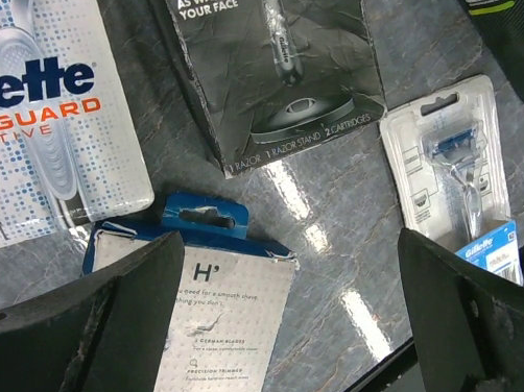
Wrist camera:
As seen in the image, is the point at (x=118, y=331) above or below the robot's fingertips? Below.
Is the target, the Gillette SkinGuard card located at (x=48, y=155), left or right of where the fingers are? Left.
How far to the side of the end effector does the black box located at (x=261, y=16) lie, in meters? Left: 0.014 m.
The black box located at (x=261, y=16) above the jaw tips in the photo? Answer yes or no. Yes.
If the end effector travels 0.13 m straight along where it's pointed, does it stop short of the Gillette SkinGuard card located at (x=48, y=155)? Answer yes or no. No.
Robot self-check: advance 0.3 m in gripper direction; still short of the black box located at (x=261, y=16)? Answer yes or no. No.
